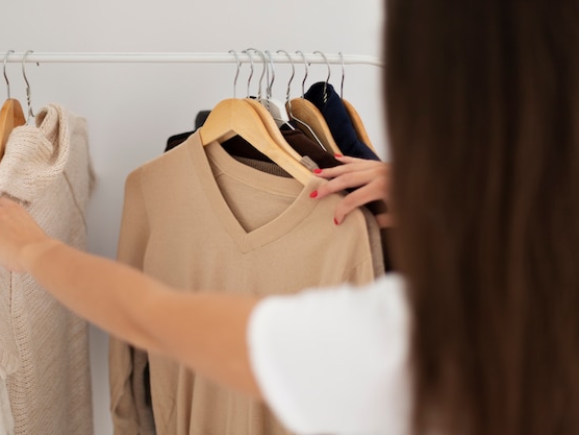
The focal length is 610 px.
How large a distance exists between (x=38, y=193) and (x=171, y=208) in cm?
20

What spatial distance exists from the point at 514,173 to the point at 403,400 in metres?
0.21

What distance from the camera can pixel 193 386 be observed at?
3.19 ft

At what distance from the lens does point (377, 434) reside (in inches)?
21.9

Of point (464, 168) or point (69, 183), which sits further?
point (69, 183)

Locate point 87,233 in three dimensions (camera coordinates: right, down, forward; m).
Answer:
(-0.42, 0.03, 1.25)

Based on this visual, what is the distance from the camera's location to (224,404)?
3.10 feet

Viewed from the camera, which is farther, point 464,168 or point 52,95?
point 52,95

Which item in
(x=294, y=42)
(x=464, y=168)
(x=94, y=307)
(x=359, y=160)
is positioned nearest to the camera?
(x=464, y=168)

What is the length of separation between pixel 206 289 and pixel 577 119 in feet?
1.97

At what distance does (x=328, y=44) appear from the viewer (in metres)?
1.27

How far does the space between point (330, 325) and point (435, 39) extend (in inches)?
9.7

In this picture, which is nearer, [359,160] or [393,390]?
[393,390]

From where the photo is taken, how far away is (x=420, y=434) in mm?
502

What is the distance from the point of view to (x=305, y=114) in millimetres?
970

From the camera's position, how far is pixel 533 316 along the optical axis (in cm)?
51

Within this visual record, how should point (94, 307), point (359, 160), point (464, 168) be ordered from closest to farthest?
point (464, 168) → point (94, 307) → point (359, 160)

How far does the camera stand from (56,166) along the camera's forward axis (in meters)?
0.85

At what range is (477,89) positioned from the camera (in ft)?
1.61

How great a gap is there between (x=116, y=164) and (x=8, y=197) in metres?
0.42

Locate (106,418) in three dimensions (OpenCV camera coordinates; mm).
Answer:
(-393, 432, 1298)

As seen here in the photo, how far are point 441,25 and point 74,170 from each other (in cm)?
74

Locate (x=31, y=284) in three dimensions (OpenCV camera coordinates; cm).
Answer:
(-38, 10, 89)
